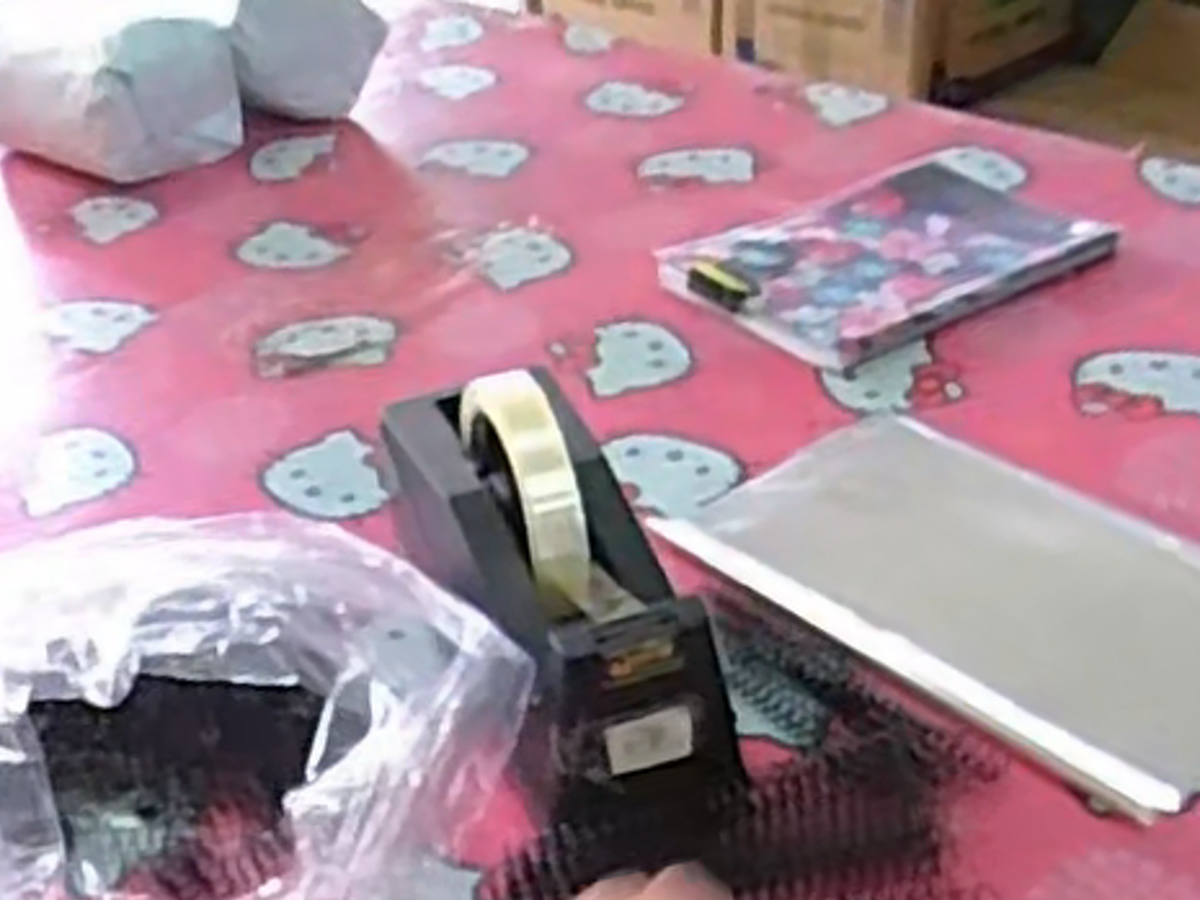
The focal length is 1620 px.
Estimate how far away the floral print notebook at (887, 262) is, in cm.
93.7
